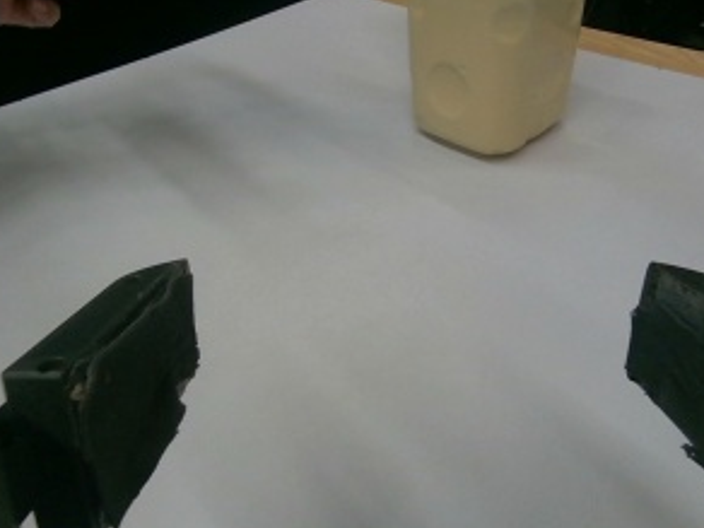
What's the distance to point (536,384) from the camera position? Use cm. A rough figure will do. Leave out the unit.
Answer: 21
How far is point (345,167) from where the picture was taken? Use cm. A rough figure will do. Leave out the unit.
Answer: 34
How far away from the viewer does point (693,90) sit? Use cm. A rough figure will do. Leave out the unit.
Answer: 36
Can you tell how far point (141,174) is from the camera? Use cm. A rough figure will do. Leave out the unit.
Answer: 36
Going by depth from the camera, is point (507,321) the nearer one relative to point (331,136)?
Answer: Yes
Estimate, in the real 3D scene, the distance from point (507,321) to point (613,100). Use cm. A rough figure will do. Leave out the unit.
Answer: 22
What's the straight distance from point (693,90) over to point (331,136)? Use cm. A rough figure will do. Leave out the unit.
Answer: 25
